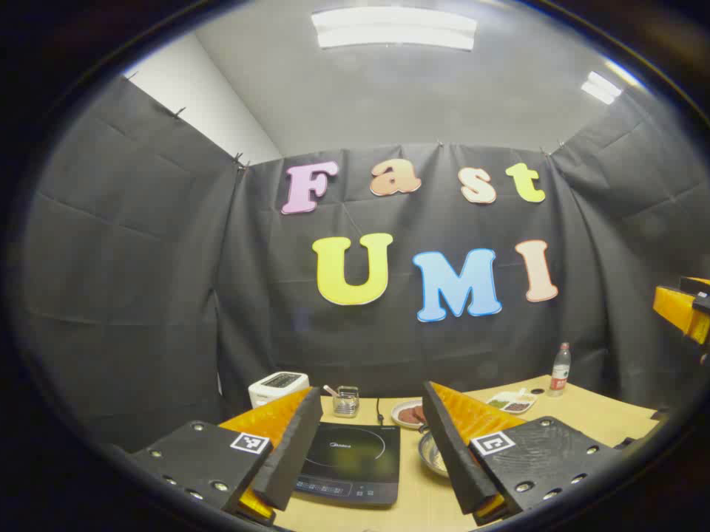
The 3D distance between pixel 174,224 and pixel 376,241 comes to 0.949 metres.
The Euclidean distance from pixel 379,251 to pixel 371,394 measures 0.707 metres.
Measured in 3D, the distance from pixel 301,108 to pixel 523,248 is 2.318 metres.
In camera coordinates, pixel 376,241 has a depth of 1.019 metres.
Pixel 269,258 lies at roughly 1.084 metres from the camera.
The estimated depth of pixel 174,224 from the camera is 0.834 metres.
